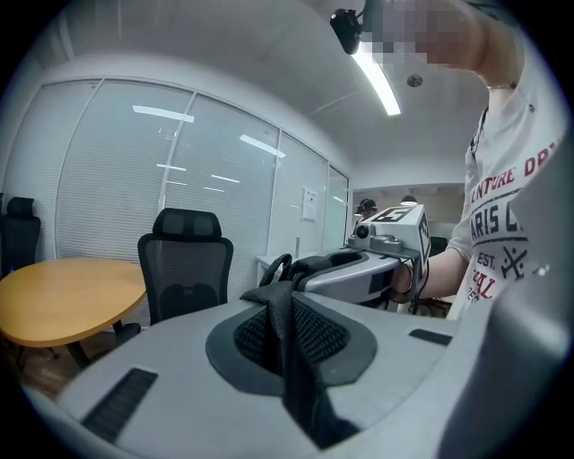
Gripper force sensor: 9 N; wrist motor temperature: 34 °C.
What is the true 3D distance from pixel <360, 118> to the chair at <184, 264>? 11.3 ft
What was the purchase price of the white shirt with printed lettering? The photo cannot tell me that.
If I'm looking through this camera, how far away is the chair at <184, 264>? 2.0 ft
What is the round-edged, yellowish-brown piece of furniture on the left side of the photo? A table.
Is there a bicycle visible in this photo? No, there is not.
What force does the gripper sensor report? 9 N.
